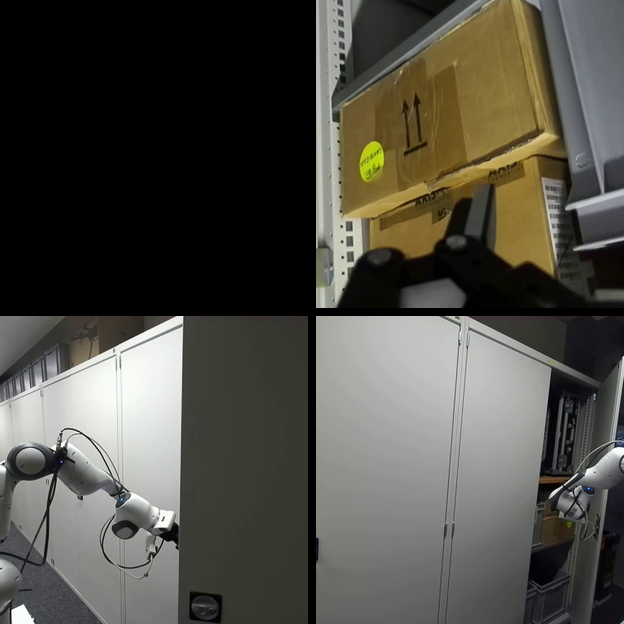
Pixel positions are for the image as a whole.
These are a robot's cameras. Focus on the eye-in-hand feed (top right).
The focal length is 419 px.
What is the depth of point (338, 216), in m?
0.683
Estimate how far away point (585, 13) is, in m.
0.450
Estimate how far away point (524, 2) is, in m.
0.514
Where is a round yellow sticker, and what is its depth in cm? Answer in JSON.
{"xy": [371, 160], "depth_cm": 64.0}
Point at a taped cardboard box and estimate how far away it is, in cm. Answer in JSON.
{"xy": [488, 93], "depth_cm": 50.8}
